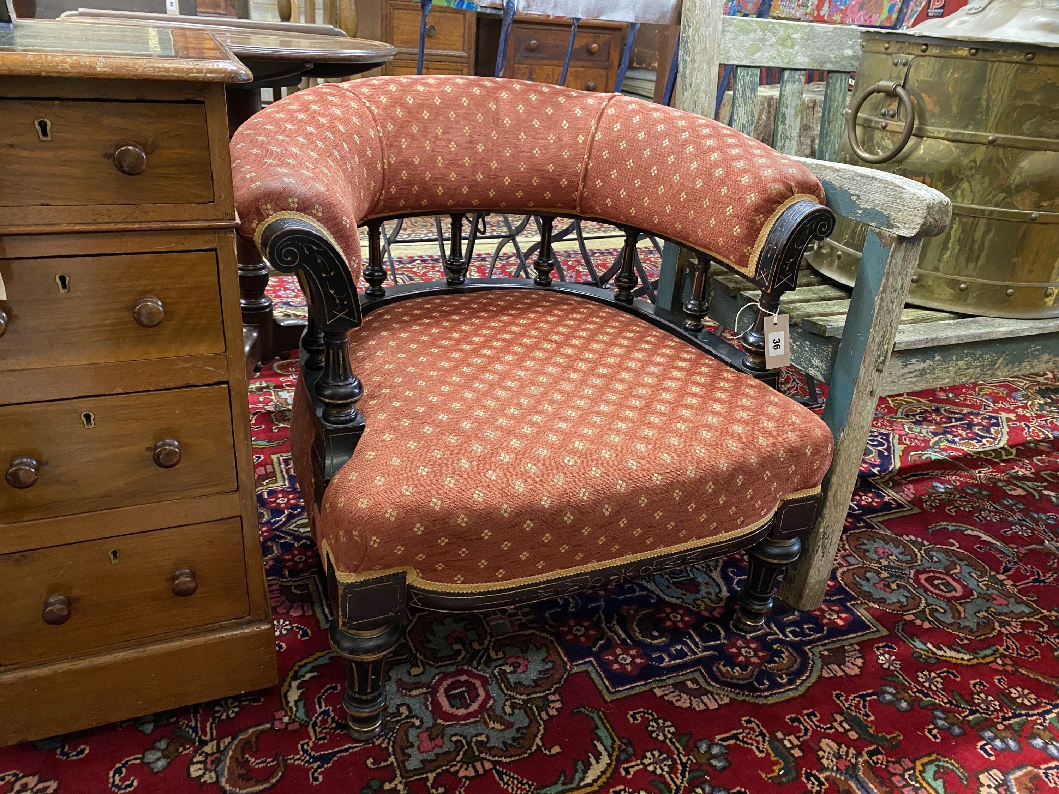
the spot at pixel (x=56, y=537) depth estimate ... 108 cm
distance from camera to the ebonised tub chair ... 127 cm
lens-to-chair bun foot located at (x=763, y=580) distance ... 135 cm
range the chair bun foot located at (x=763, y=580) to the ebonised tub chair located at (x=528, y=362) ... 41 cm
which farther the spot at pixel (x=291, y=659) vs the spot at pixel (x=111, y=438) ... the spot at pixel (x=291, y=659)
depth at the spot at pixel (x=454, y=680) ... 129 cm
